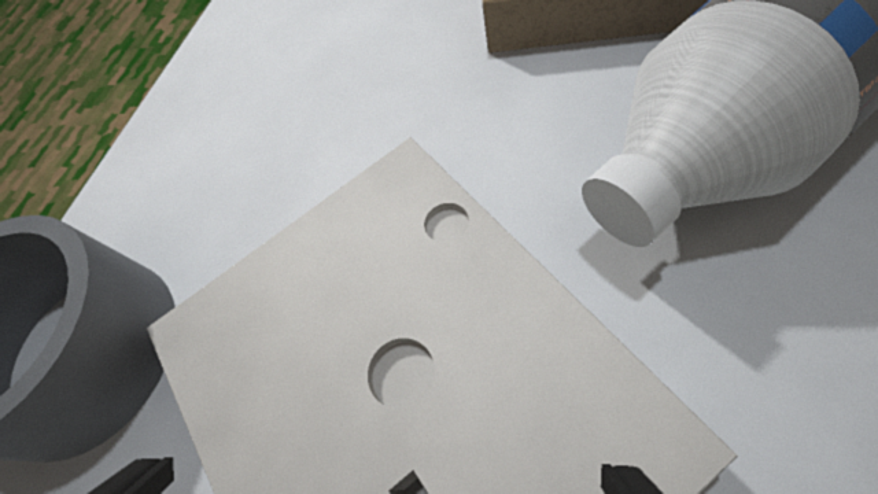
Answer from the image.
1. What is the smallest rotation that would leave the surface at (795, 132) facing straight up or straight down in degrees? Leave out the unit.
59
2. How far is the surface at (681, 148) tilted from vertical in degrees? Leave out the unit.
56
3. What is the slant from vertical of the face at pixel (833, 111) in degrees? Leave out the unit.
36
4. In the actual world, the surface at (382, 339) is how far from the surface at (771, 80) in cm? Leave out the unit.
14.7
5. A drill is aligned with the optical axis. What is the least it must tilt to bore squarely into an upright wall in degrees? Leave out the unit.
61
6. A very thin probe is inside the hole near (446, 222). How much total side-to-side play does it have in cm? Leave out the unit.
1.8
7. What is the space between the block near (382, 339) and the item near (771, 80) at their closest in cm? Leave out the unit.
2.7
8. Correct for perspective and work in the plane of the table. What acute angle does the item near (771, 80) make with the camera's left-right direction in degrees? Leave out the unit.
40
